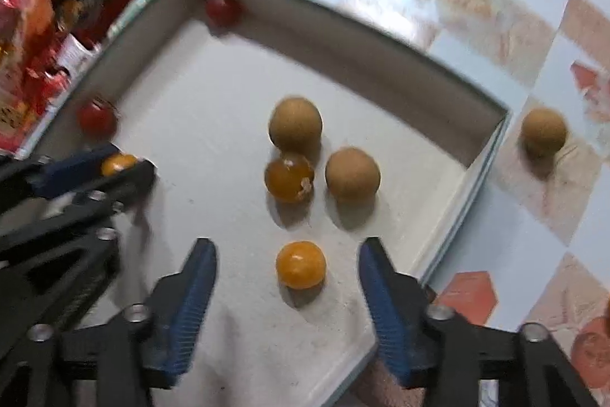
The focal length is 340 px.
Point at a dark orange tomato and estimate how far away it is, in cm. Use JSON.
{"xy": [289, 177], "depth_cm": 15.0}
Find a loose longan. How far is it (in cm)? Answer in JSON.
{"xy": [543, 130], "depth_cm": 13.7}
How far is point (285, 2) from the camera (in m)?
0.18
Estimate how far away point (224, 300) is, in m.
0.16
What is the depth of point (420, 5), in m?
0.19
